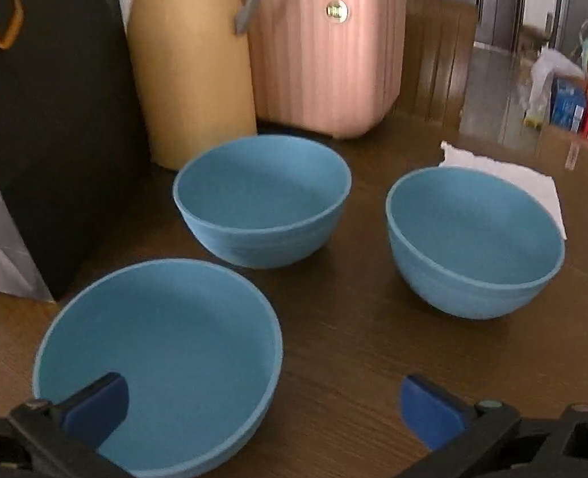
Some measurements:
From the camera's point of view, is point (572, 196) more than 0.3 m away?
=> Yes
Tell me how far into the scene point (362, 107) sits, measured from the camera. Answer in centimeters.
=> Close to 50.0 cm.
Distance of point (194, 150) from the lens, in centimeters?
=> About 49.1 cm.
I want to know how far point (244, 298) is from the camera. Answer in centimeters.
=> It's roughly 26.2 cm from the lens.
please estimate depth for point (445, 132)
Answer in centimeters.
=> Maybe 58.9 cm.
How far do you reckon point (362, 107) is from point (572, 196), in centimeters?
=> The distance is about 30.3 cm.
